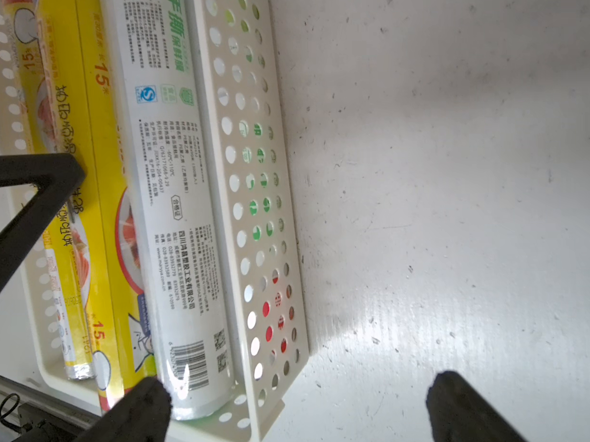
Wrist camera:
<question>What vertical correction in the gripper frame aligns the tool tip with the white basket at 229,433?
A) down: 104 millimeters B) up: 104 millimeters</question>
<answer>A</answer>
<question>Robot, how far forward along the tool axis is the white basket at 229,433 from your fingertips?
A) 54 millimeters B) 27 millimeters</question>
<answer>A</answer>
